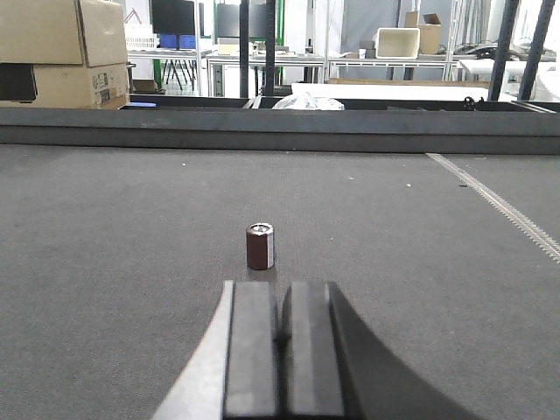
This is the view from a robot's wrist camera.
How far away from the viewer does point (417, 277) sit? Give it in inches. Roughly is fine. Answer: Approx. 18 inches
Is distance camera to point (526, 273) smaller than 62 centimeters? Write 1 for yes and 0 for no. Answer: 1
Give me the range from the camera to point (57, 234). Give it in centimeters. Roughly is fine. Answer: Approx. 53 centimeters
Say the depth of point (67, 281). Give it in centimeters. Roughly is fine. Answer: Approx. 43 centimeters
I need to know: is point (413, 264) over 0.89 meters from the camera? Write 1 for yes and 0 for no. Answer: 0
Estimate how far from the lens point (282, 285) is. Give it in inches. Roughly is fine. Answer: Approx. 17 inches
